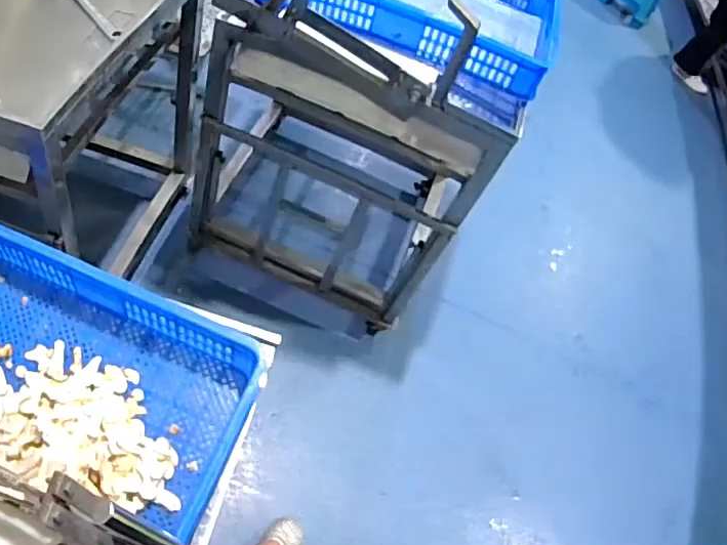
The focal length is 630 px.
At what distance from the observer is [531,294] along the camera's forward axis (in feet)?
6.302

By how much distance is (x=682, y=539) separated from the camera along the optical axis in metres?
1.570

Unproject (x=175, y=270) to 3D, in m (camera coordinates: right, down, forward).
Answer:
(-0.463, -0.012, 1.519)

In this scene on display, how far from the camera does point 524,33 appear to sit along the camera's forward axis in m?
1.331

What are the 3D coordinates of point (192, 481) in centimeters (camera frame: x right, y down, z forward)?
(-23.9, 29.3, 83.1)

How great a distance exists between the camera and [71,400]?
821mm

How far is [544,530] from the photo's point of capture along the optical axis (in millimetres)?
1476

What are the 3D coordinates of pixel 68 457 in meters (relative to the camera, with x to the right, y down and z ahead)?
(-0.378, 0.233, 0.724)

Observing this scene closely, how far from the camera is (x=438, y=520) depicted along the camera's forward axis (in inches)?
56.15

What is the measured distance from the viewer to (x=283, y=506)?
1.342 metres

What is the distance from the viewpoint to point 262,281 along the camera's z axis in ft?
5.219

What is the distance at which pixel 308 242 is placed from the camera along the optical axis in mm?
1730
